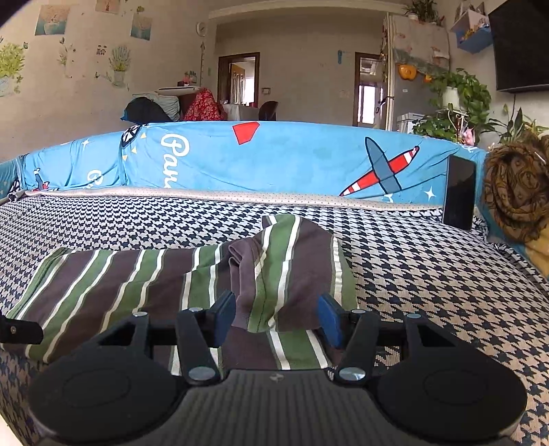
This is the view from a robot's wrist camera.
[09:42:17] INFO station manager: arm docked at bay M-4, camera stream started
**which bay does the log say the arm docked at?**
bay M-4

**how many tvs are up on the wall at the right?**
just one

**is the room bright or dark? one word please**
bright

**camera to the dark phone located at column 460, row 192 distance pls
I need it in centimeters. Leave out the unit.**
44.5

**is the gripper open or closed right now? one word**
open

